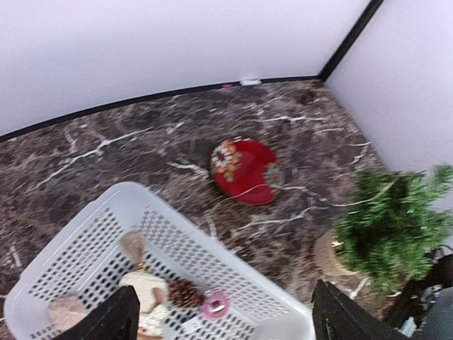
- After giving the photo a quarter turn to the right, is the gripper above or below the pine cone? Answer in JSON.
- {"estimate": "below"}
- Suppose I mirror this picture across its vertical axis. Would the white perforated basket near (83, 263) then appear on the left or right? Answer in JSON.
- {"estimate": "right"}
